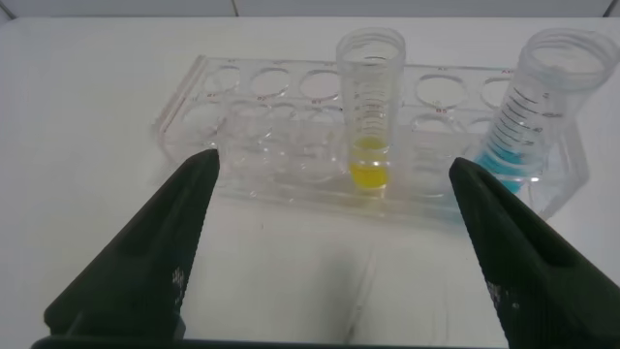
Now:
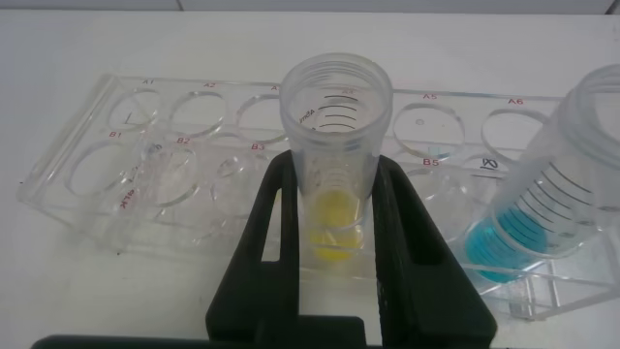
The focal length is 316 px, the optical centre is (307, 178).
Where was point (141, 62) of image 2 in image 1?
[224, 47]
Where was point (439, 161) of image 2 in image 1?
[447, 110]
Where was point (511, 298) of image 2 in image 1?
hidden
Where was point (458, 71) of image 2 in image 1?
[467, 51]
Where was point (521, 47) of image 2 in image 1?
[519, 33]
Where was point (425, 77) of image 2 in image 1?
[441, 56]
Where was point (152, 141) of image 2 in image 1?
[239, 98]
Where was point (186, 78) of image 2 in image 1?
[258, 58]
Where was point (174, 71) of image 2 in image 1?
[249, 53]
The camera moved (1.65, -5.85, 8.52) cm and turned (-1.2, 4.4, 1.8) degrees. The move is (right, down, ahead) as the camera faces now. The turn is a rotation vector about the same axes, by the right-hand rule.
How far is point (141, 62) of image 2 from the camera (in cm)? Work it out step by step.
Match in image 1: (224, 47)
Lens distortion: small
Corrected for the turn = (224, 47) rotated by (1.2, -4.4, -1.8) degrees = (192, 39)
Disparity in x = 192 - 141 = 51 px
Pixels from centre = 192 - 307 = -115 px
Depth = (focal length * move right - pixels from centre * move ahead) / disparity = (316 * 1.65 - (-115) * 8.52) / 51 = (521.4 - (-979.8)) / 51 = 1501.2 / 51 = 29.4 cm
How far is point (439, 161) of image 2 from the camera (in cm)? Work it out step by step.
Match in image 1: (447, 110)
Lens distortion: small
Corrected for the turn = (447, 110) rotated by (1.2, -4.4, -1.8) degrees = (417, 101)
Disparity in y = 101 - 161 = -60 px
Pixels from centre = 101 - 178 = -77 px
Depth = (focal length * move down - pixels from centre * move ahead) / disparity = (316 * (-5.85) - (-77) * 8.52) / (-60) = (-1848.6 - (-656.04)) / (-60) = -1192.56 / (-60) = 19.9 cm
